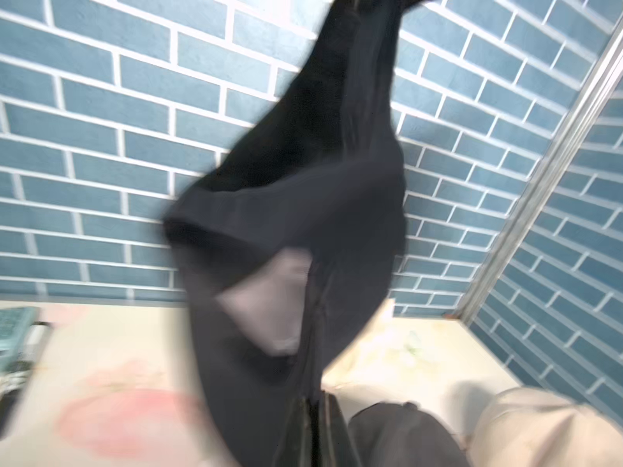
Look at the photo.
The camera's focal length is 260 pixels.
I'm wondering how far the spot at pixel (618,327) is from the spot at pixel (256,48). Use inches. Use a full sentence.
The Euclidean distance from the spot at pixel (256,48) to the spot at pixel (618,327) measures 27.9in.
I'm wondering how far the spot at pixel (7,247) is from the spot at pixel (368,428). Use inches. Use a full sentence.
The Euclidean distance from the spot at pixel (368,428) to the spot at pixel (7,247) measures 21.4in.
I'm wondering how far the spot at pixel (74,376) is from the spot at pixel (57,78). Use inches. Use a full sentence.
The Euclidean distance from the spot at pixel (57,78) to the spot at pixel (74,376) measures 13.3in.
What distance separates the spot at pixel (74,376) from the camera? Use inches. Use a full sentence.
The distance from the camera to the spot at pixel (74,376) is 11.8in.
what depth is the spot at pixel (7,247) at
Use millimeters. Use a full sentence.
The z-distance from the camera to the spot at pixel (7,247) is 386mm.
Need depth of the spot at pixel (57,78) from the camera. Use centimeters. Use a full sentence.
In camera coordinates, the spot at pixel (57,78) has a depth of 33.5cm.
